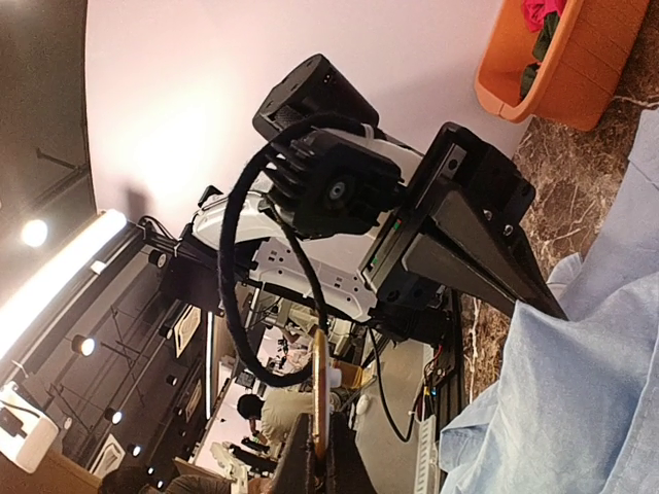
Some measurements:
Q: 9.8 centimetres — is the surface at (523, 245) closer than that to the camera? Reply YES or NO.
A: NO
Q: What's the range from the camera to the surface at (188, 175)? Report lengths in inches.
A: Its depth is about 30.1 inches.
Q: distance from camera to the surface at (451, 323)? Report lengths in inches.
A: The depth is 21.2 inches.
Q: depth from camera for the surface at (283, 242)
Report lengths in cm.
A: Roughly 51.0 centimetres from the viewpoint.
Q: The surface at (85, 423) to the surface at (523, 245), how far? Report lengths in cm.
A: About 475.8 centimetres apart.
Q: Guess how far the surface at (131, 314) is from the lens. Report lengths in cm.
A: Somewhere near 442.8 centimetres.
